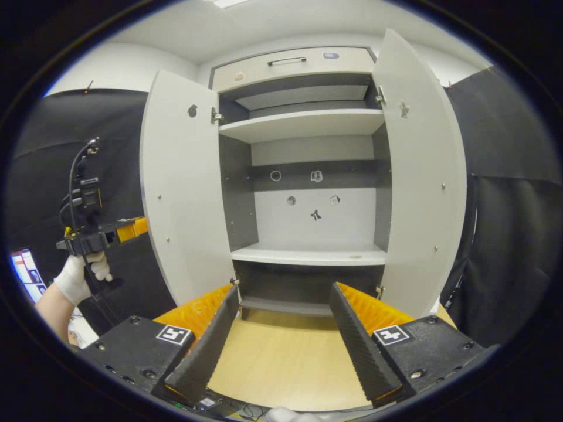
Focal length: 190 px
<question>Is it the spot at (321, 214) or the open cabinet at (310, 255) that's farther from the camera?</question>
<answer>spot at (321, 214)</answer>
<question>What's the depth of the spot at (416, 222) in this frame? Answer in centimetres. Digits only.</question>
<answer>20.6</answer>
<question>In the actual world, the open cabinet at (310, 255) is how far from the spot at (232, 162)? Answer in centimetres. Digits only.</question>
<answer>33.7</answer>
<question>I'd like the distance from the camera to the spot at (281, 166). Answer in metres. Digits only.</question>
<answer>0.585</answer>
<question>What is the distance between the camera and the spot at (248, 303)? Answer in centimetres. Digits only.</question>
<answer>45.8</answer>
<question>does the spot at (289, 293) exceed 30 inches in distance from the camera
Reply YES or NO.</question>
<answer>NO</answer>
